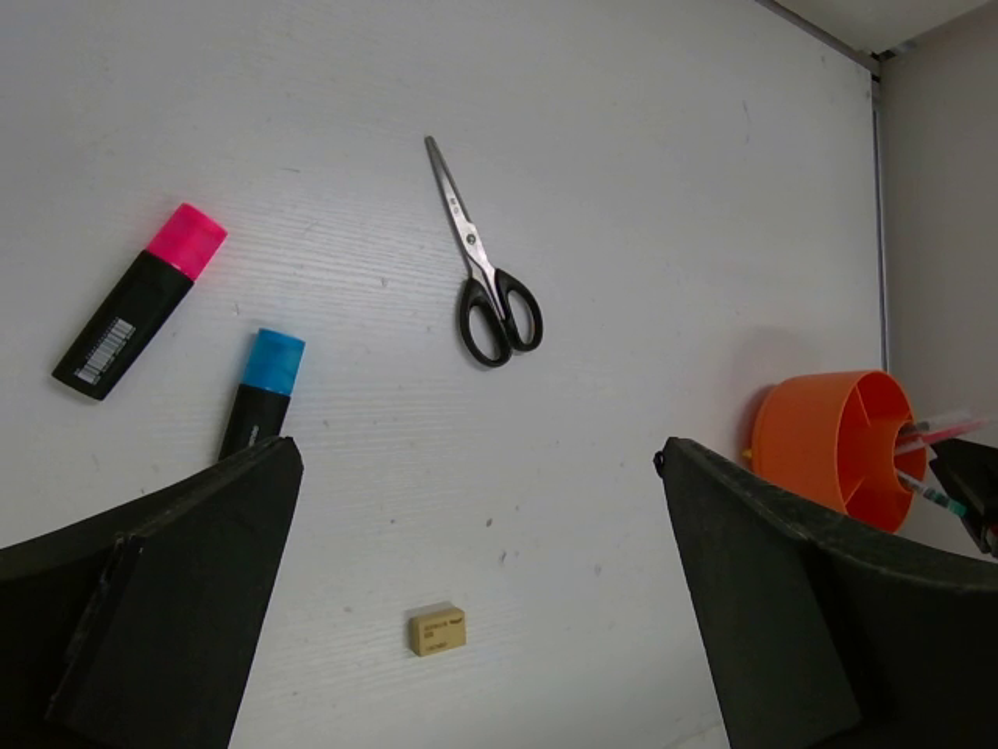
Along where the gripper points, the separation between its tips and the scissors is 22.9 cm.
The blue-black marker lies roughly 20.9 cm from the fingertips.
